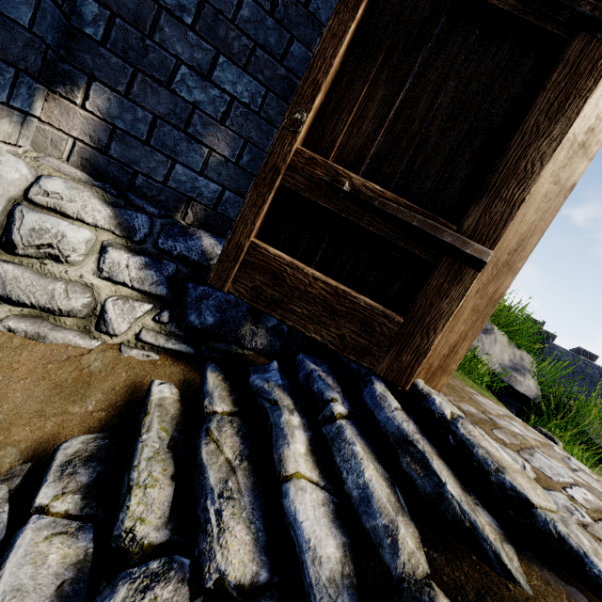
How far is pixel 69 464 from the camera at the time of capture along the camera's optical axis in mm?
1319

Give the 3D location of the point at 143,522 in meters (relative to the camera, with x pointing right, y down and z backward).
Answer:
(-0.60, 0.84, -1.14)

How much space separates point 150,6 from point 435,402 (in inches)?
117

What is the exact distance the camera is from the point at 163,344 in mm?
1921

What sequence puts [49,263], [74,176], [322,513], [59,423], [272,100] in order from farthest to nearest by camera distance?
1. [272,100]
2. [74,176]
3. [49,263]
4. [59,423]
5. [322,513]

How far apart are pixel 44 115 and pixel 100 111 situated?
30 centimetres

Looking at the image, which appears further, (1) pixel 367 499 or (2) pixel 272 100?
(2) pixel 272 100

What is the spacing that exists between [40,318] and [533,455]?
3.18 meters

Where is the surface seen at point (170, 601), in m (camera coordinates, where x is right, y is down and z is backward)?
(-0.44, 1.01, -1.01)

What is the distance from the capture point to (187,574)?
110 centimetres

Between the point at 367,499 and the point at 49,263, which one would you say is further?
the point at 49,263

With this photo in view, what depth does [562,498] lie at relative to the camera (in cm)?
166

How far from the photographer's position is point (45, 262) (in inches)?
64.1

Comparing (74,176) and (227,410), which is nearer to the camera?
(227,410)

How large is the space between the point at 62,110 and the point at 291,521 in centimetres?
255

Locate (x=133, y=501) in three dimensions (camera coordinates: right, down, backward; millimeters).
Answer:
(-653, 781, -1170)

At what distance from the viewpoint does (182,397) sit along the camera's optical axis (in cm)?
183

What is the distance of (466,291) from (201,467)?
5.20ft

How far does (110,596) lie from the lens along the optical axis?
936 millimetres

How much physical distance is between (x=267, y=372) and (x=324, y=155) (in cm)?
140

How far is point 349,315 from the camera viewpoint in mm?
1727

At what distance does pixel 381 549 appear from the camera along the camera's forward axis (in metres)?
1.15

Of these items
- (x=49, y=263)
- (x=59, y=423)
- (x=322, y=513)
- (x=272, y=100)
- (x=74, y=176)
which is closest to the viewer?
(x=322, y=513)
